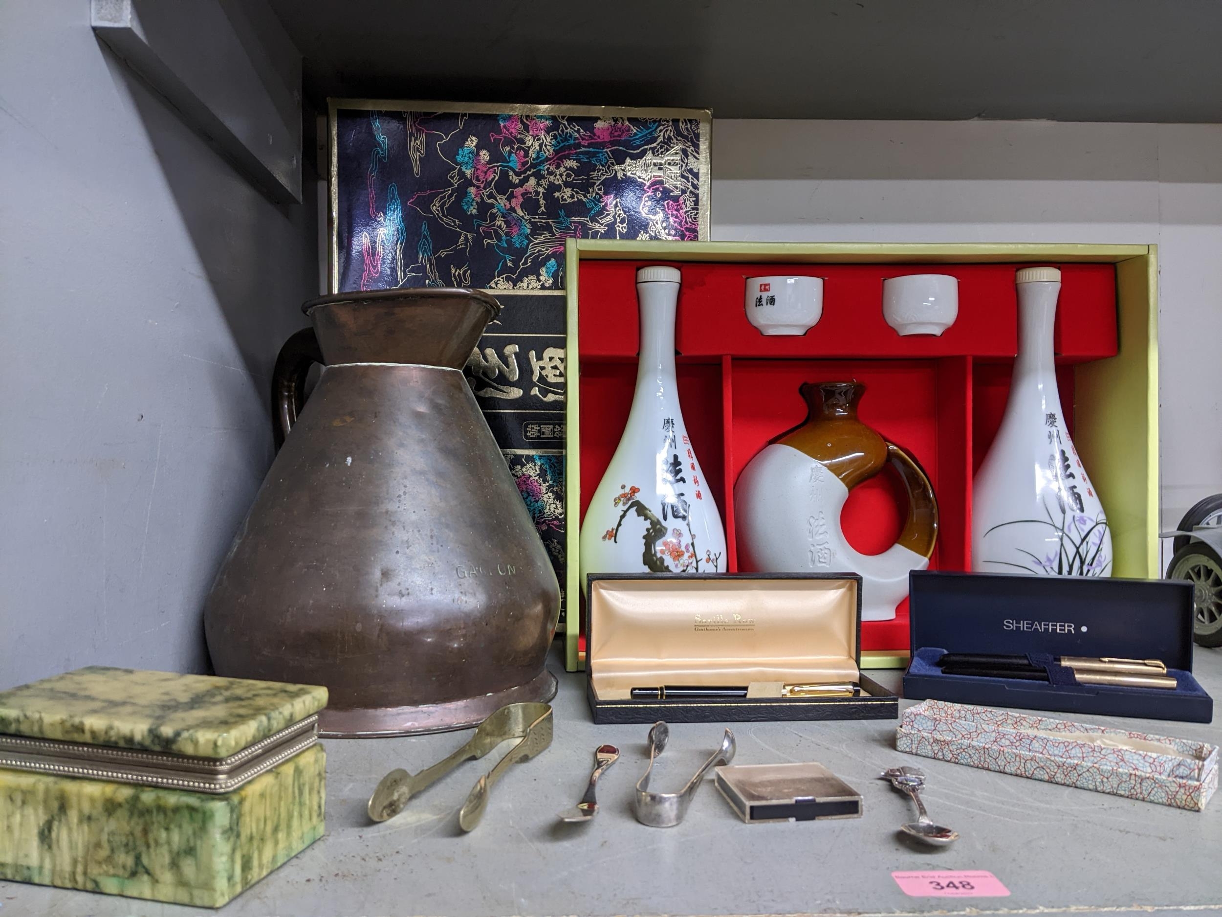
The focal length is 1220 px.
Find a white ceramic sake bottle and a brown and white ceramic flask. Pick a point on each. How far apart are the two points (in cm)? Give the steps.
White ceramic sake bottle: pixel (654, 466), depth ≈ 83.8 cm
Brown and white ceramic flask: pixel (818, 499), depth ≈ 86.0 cm
Gap in the image plane ≈ 11.9 cm
Depth gap = 86.0 - 83.8 = 2.2 cm
Distance = √(gap in the image plane² + depth gap²) = √(11.9² + 2.2²) = 12.1 cm
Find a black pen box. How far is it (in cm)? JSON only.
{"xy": [727, 647], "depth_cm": 77.7}
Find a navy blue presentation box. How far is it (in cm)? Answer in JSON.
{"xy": [1054, 636], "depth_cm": 77.4}
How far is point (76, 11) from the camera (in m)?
0.606
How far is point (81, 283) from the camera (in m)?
0.610
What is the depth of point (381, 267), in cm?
91.7
